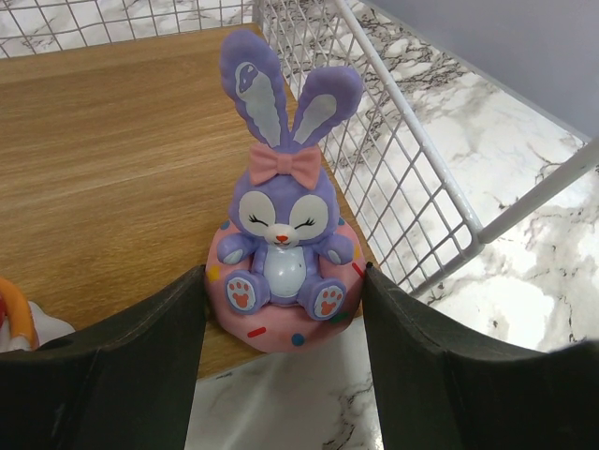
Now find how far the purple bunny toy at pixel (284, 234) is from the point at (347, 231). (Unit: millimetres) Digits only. 27
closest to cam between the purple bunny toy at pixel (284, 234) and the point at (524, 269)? purple bunny toy at pixel (284, 234)
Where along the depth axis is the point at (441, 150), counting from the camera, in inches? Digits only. 8.7
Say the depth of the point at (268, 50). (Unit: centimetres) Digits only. 9.1
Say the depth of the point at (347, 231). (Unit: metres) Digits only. 0.132
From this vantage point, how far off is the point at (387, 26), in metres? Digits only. 0.265
